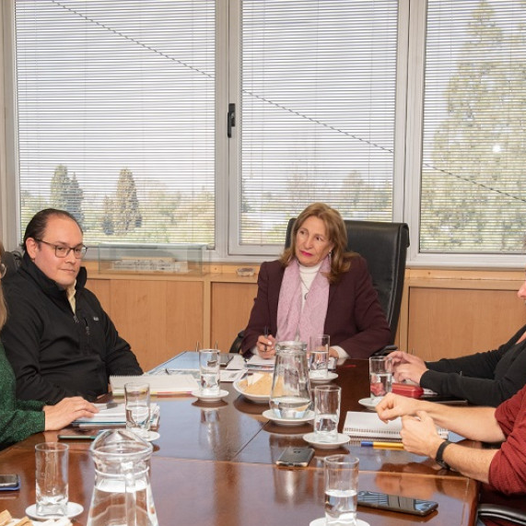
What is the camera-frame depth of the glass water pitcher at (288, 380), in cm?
251.4
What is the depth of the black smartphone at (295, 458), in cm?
207.8
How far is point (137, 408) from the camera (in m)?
2.31
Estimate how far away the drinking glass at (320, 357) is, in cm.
321.9
